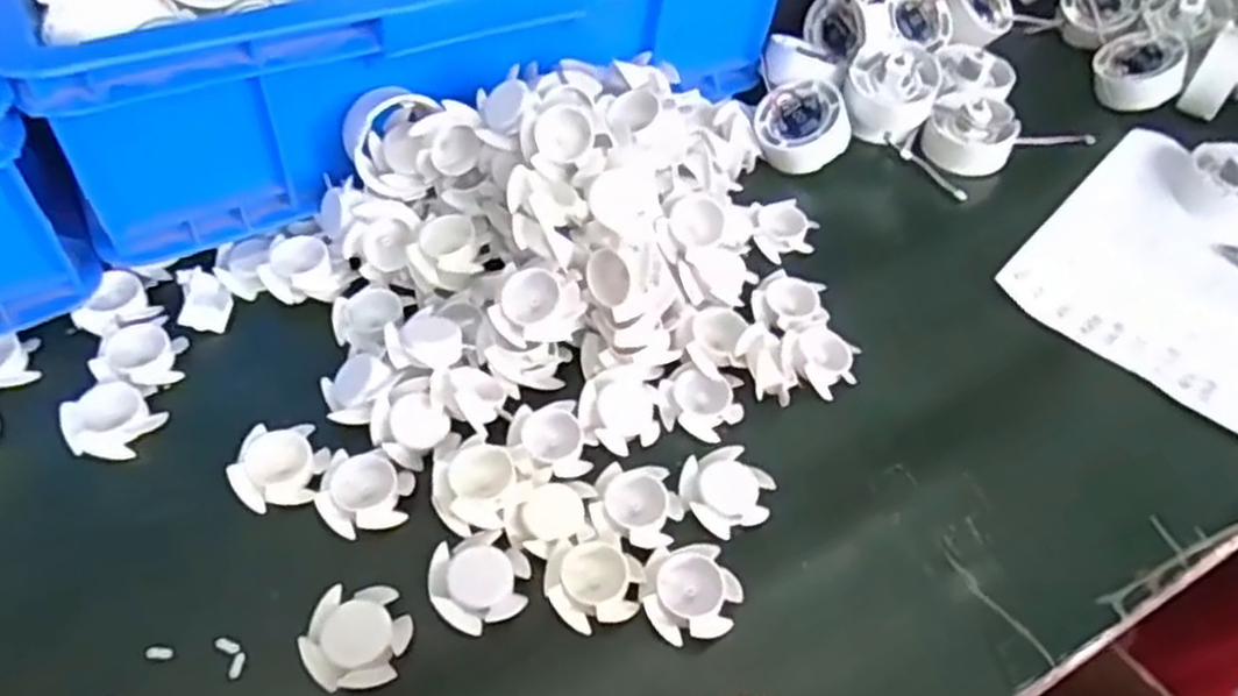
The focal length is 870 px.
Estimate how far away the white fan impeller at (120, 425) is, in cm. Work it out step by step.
Edges: (59, 420), (167, 420)
Actual span ≈ 5.0 cm
Span in pixels = 167 - 59 = 108 px
Distance from the camera = focal length · actual span / span in pixels = 870 · 5.0 / 108 = 40.3 cm
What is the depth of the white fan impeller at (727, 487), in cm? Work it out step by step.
Edges: (693, 456), (758, 525)
Actual span ≈ 4.3 cm
Span in pixels = √((758 - 693)² + (525 - 456)²) = 95 px
Distance from the camera = focal length · actual span / span in pixels = 870 · 4.3 / 95 = 39.4 cm
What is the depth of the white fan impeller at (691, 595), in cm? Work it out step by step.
Edges: (639, 595), (743, 595)
Actual span ≈ 4.3 cm
Span in pixels = 743 - 639 = 104 px
Distance from the camera = focal length · actual span / span in pixels = 870 · 4.3 / 104 = 36.0 cm
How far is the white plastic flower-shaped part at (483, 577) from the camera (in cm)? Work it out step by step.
Edges: (477, 533), (477, 636)
Actual span ≈ 4.3 cm
Span in pixels = 636 - 533 = 103 px
Distance from the camera = focal length · actual span / span in pixels = 870 · 4.3 / 103 = 36.3 cm
